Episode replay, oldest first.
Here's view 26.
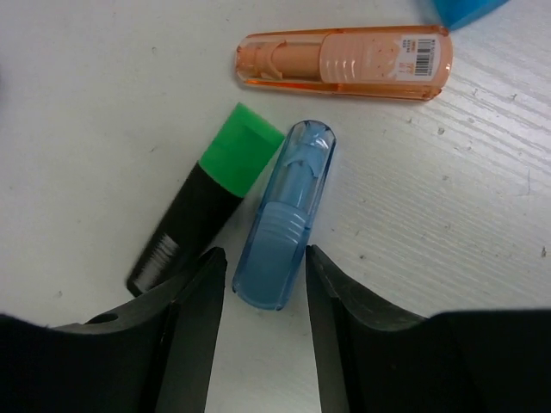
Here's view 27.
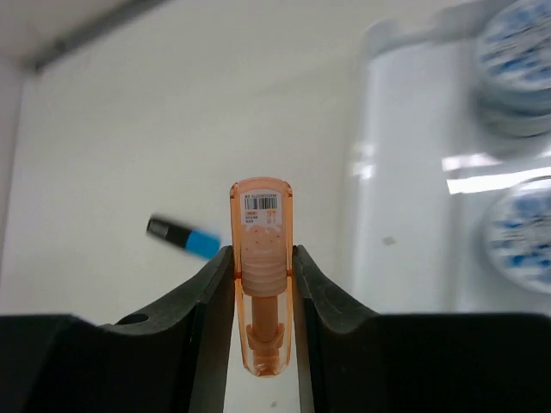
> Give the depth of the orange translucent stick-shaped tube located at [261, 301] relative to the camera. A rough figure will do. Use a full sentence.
In camera coordinates, the orange translucent stick-shaped tube located at [261, 301] has a depth of 130 millimeters.
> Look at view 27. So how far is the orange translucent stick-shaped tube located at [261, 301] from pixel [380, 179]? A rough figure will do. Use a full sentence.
Measured in 3D, the distance from the orange translucent stick-shaped tube located at [261, 301] to pixel [380, 179] is 193 millimeters.
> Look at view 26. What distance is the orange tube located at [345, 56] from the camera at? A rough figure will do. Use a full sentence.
Looking through the camera, the orange tube located at [345, 56] is about 131 millimeters away.
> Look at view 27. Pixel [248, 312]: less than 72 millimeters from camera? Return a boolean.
false
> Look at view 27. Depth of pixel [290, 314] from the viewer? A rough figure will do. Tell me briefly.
The camera is separated from pixel [290, 314] by 137 millimeters.
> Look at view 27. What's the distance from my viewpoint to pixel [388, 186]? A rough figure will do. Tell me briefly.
The camera is separated from pixel [388, 186] by 283 millimeters.
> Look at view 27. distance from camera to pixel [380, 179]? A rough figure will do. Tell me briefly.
The depth at pixel [380, 179] is 288 millimeters.
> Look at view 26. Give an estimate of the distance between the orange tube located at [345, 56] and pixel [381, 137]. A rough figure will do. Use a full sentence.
The actual distance between the orange tube located at [345, 56] and pixel [381, 137] is close to 36 millimeters.
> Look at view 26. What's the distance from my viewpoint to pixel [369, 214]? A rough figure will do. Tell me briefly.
Along the camera's viewing axis, pixel [369, 214] is 149 millimeters out.
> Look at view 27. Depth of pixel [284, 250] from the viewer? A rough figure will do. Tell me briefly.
The camera sees pixel [284, 250] at a depth of 130 millimeters.
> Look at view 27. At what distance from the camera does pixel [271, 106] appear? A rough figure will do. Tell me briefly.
Pixel [271, 106] has a depth from the camera of 358 millimeters.
